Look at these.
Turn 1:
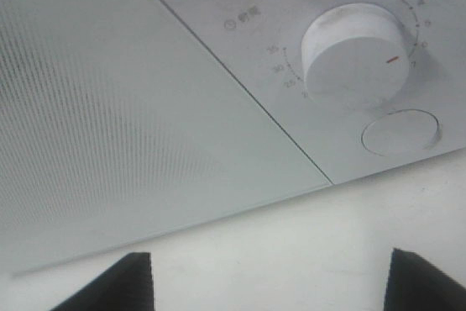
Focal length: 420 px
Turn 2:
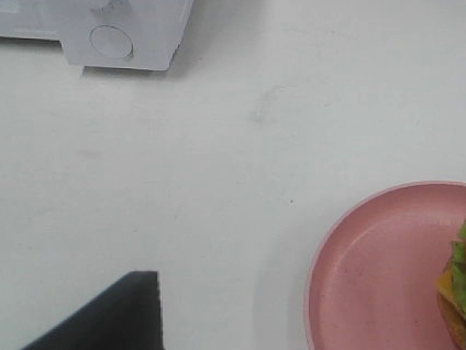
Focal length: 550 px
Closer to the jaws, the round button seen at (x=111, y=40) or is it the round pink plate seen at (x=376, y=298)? round pink plate
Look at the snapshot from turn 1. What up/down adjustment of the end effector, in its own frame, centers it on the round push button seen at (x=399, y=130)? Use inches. up 0.8
